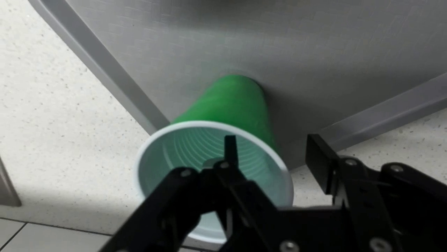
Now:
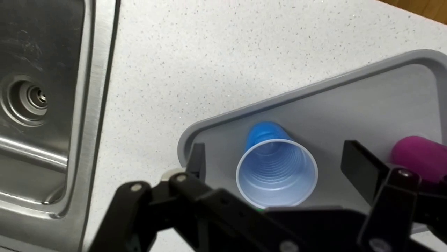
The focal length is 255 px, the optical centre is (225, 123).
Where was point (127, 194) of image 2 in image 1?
on the gripper
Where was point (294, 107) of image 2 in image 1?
out of view
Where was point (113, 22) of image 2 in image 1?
out of view
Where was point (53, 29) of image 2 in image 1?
out of view
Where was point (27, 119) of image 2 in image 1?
out of view
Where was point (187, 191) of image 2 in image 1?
on the gripper
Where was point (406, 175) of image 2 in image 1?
on the gripper
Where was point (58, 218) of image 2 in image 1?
out of view
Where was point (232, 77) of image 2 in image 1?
out of view
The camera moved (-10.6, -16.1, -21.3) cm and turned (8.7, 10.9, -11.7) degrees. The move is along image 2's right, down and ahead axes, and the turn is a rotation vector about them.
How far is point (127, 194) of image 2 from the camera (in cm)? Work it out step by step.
Match in image 1: it moves with the camera, so can't triangulate
Depth ≈ 10.2 cm
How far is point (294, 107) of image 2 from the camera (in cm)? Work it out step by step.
Match in image 1: out of view, so can't triangulate
Depth ≈ 38.4 cm
